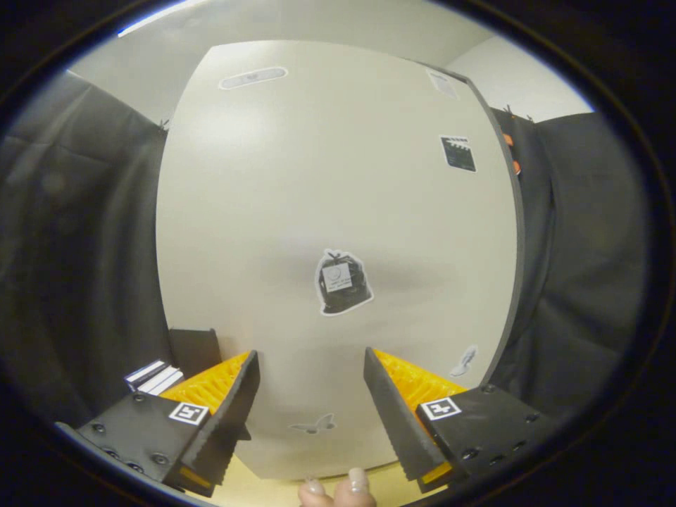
How far away does the point at column 198, row 421 sit from the point where this was shot?
a) 49 mm b) 106 mm c) 72 mm
a
Camera-to-point at column 116, row 258 range?
a) 2822 mm b) 850 mm c) 466 mm d) 1548 mm
c
Could you estimate how far the point at column 142, row 165 is from the camera?
a) 537 mm b) 1167 mm
a
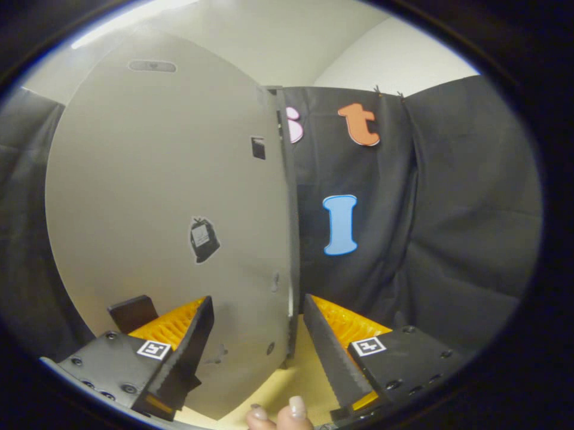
How far away does the point at column 313, row 178 sit from the point where this was shot?
a) 736 mm b) 400 mm c) 1355 mm
a
Camera-to-point at column 350, row 254 range?
a) 763 mm b) 1209 mm c) 3035 mm d) 1915 mm
a
Could you estimate how far the point at column 183, row 346 is from the camera?
a) 65 mm b) 19 mm c) 43 mm d) 28 mm
a
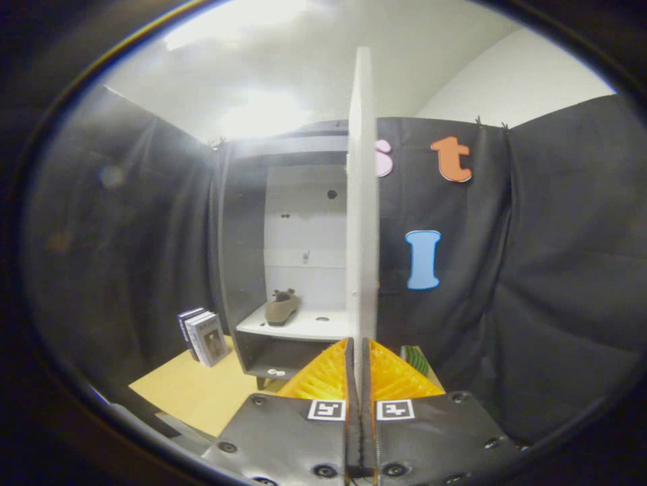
How far away does the brown shoe near column 280, row 306 sit from the point where this was shot?
a) 286 mm b) 2619 mm c) 598 mm d) 1252 mm
c
Camera-to-shoe cabinet near column 288, row 270 range?
a) 1187 mm b) 815 mm c) 1728 mm d) 2516 mm
b
Could you estimate how far the point at column 520, row 225 is from the camera?
a) 410 mm b) 600 mm
b
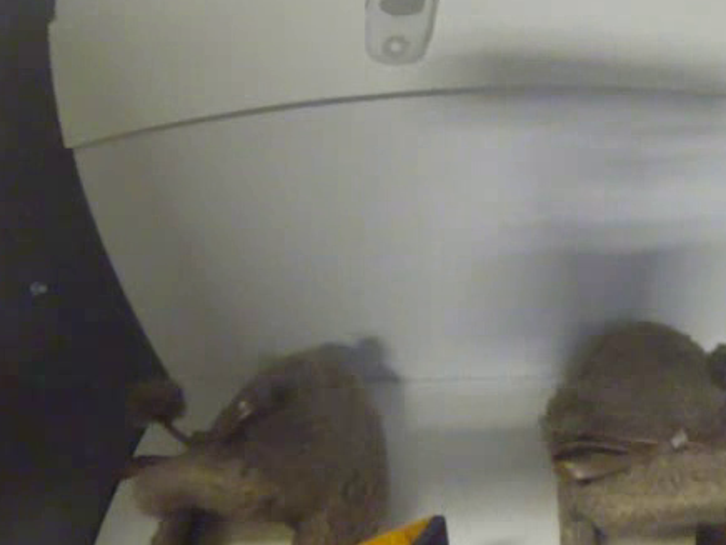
How far away does the point at column 565, row 302 sit from the point where this was shot?
a) 218 mm b) 102 mm
a
Camera-to-point at column 616, row 24 range?
a) 251 mm b) 408 mm c) 664 mm d) 154 mm
d
Could you estimate how far the white cabinet floor near column 495, row 495 is from the camera?
a) 107 mm b) 193 mm
b
